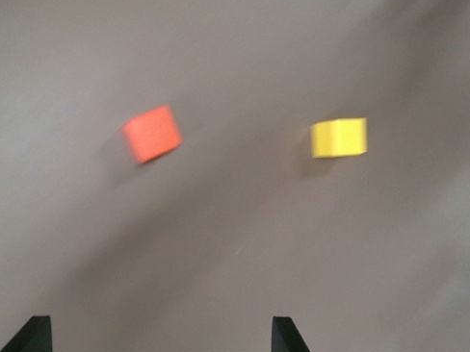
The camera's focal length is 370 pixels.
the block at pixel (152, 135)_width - 0.060 meters
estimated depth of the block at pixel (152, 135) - 0.441 meters
